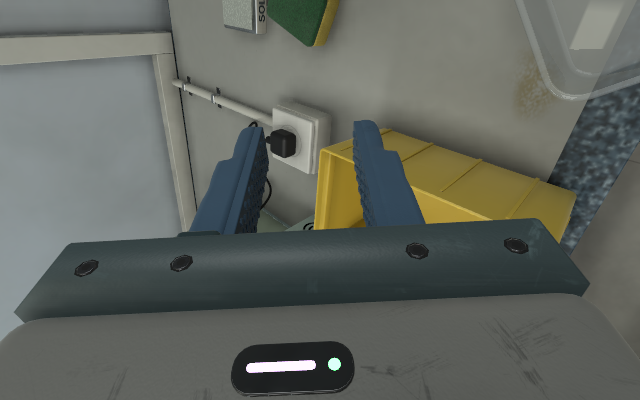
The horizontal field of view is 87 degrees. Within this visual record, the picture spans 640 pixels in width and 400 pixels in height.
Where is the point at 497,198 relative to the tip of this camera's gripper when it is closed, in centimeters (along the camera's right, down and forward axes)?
(16.6, 2.6, 14.6)

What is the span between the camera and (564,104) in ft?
1.043

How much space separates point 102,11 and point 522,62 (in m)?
0.714

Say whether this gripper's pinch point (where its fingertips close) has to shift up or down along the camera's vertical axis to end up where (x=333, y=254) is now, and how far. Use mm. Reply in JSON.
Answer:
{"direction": "down", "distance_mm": 39}

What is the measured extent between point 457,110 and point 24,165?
76.0cm

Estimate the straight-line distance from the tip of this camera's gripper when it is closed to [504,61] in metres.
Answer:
0.280

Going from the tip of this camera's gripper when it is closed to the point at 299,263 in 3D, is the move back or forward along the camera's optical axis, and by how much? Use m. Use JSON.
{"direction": "back", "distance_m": 0.090}

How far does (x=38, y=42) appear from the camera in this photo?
0.570 metres

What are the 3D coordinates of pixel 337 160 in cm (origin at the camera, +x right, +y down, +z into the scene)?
(2.1, -4.7, 40.6)

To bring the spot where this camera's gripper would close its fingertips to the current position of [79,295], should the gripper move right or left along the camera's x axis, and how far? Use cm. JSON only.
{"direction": "left", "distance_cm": 4.3}

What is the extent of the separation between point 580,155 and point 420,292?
1.163ft

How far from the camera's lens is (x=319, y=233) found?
7.8cm

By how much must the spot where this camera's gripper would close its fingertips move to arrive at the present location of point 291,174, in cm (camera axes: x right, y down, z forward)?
(-4.7, -1.9, 46.1)

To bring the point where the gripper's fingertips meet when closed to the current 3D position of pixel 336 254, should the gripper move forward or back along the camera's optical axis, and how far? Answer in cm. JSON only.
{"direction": "back", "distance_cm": 8.9}

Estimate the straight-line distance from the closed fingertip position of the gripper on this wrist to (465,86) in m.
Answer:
0.282

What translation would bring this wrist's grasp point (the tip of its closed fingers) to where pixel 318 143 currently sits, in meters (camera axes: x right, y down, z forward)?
(0.003, -0.057, 0.345)

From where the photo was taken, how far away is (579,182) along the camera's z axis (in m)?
0.334

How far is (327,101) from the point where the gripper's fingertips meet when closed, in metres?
0.364

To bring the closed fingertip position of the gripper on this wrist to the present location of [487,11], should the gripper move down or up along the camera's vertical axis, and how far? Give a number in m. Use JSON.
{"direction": "up", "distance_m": 0.157}

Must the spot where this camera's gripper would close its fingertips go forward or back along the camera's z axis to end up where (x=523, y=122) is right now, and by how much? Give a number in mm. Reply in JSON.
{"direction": "forward", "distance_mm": 184}
